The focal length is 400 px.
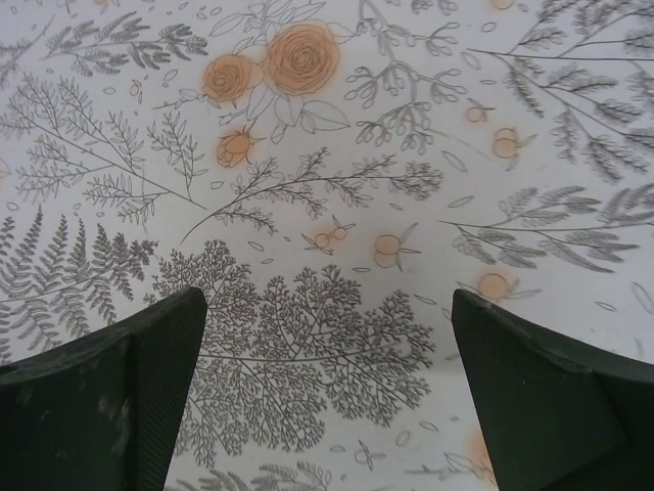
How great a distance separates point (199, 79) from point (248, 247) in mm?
97

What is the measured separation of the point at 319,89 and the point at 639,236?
15.4 centimetres

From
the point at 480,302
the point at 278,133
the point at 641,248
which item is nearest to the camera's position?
the point at 480,302

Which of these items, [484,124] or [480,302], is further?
[484,124]

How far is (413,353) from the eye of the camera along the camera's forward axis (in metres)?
0.174

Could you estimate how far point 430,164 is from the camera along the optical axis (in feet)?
0.595

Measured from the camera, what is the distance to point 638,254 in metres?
0.158

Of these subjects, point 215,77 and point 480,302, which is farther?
point 215,77

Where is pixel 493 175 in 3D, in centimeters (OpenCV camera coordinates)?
(7.4, -3.1, 17.5)

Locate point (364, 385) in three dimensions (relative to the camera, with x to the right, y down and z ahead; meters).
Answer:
(0.018, 0.062, 0.178)

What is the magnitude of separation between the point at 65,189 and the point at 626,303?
285 mm

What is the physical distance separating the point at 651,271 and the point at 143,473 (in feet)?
0.624

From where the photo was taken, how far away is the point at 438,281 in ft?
0.575

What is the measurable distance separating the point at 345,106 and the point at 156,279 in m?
0.131

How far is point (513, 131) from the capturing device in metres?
0.175

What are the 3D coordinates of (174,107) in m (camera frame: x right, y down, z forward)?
(-0.081, -0.076, 0.218)

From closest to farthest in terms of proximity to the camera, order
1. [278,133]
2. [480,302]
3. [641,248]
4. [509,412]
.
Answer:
[509,412] → [480,302] → [641,248] → [278,133]

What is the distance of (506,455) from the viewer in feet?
0.347

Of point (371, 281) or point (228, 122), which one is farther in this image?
point (228, 122)

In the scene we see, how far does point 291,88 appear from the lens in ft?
0.663

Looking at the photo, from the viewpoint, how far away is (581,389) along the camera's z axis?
2.83 inches

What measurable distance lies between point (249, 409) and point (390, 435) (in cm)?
6.6

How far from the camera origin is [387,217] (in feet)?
0.602
